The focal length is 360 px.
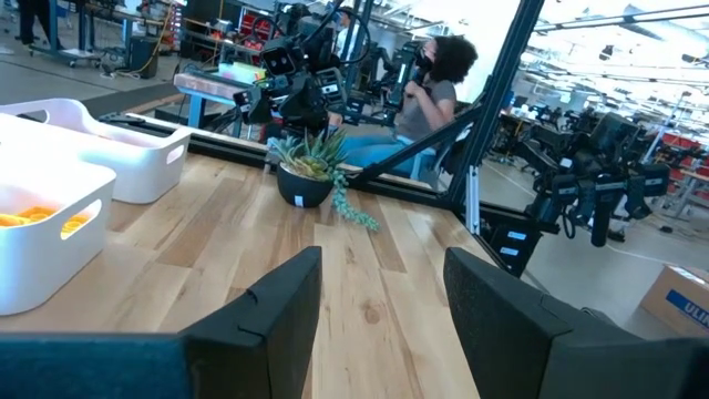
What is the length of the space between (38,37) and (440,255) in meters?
6.088

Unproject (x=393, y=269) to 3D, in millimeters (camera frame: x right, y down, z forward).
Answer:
(51, 93, 501)

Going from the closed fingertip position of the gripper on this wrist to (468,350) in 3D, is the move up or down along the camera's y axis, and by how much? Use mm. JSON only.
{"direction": "down", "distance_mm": 19}

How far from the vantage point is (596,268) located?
332.0 cm

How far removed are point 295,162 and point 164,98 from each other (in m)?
4.791

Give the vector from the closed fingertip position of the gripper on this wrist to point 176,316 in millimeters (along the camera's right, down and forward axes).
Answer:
(-170, 82, 207)

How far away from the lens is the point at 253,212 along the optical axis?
0.544 meters

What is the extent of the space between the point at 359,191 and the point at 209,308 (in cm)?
47.8

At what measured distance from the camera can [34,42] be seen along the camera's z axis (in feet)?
14.719

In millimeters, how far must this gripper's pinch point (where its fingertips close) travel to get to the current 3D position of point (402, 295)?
354

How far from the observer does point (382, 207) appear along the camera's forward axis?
719 mm

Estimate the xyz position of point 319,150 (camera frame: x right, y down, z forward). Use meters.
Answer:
(-0.064, -0.091, 0.621)

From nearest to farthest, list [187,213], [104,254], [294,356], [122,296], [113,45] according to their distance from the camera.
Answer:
1. [294,356]
2. [122,296]
3. [104,254]
4. [187,213]
5. [113,45]

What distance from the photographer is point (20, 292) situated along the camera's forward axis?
0.875ft

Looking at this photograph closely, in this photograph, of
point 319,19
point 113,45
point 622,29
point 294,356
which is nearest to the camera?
point 294,356

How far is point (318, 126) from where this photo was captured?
2.131 ft

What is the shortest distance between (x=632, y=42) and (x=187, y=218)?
4.915 metres

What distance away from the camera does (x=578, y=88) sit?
4054 millimetres

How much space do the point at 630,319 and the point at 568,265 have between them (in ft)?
2.265

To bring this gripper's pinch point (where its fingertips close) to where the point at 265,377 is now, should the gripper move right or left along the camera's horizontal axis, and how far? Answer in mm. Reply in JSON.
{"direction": "left", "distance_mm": 24}

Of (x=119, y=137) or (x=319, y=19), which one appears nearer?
(x=119, y=137)

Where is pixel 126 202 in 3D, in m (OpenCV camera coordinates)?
(-0.303, -0.001, 0.469)

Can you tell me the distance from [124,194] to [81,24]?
579.9 centimetres

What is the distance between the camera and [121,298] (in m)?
0.318

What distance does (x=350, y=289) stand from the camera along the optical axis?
0.428 meters

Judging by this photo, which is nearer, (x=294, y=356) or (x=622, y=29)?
(x=294, y=356)
